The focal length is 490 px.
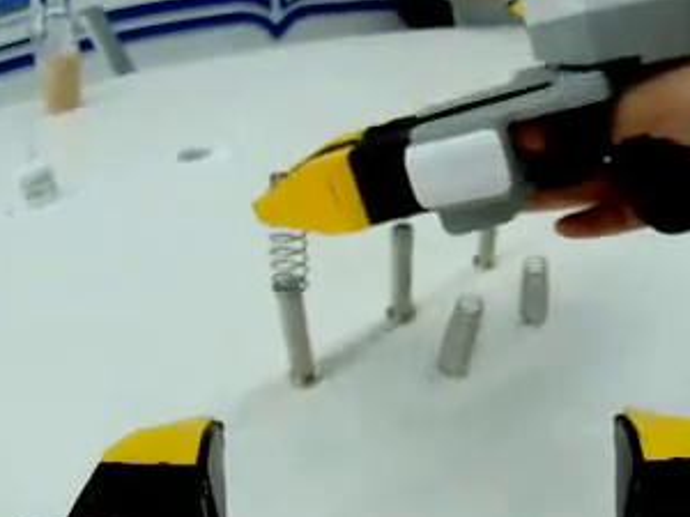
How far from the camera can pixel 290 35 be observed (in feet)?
7.398

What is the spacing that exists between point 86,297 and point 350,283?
18.1cm

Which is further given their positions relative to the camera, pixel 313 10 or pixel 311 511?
pixel 313 10

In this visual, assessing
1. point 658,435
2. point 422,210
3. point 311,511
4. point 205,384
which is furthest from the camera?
point 205,384

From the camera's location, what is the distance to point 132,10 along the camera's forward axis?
1780 mm

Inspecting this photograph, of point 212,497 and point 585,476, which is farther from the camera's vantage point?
point 585,476

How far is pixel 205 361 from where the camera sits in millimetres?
253

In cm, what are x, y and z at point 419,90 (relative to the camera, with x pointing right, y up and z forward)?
(11.0, 25.2, 69.7)

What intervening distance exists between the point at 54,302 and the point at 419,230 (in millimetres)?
270

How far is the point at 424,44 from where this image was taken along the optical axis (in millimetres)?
1084

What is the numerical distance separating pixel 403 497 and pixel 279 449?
58mm

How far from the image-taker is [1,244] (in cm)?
35.8

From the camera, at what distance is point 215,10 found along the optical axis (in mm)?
1983

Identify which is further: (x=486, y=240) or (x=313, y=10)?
(x=313, y=10)

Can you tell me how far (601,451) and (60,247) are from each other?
39.6 cm

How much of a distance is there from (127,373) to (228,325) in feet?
0.219

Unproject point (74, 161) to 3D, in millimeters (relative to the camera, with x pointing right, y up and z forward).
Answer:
(-325, 102, 510)

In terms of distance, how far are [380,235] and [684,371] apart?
8.81 inches

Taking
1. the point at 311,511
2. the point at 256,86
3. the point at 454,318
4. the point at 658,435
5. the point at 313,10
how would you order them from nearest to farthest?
the point at 658,435
the point at 311,511
the point at 454,318
the point at 256,86
the point at 313,10

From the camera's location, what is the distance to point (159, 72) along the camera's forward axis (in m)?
0.928

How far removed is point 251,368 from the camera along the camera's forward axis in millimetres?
250

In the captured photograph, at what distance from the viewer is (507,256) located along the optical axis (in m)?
0.322

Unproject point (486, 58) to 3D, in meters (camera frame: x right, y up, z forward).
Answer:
(0.291, 0.416, 0.927)
